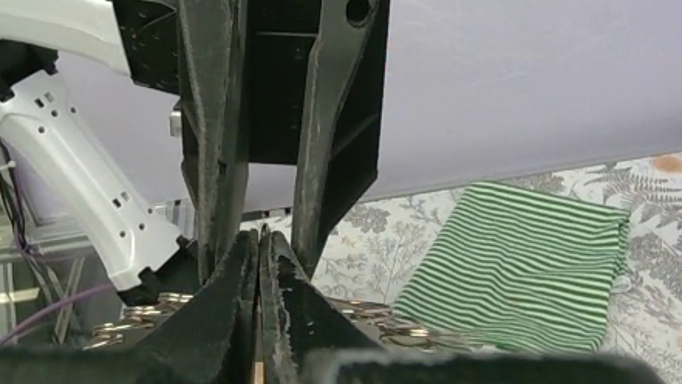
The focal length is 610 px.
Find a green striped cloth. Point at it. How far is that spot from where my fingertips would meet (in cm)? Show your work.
Where the fingertips would meet: pixel (262, 243), depth ≈ 14.9 cm
Green striped cloth: pixel (518, 270), depth ≈ 65.1 cm
Ahead = object depth - fingertip depth = 65.1 - 14.9 = 50.2 cm
Right of the fingertips ≈ 27.4 cm
Down from the fingertips ≈ 9.2 cm
Straight-line distance = √(ahead² + right² + down²) = √(50.2² + 27.4² + 9.2²) = 57.9 cm
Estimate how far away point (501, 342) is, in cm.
56.2
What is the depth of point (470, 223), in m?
0.73
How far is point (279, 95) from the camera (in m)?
0.21
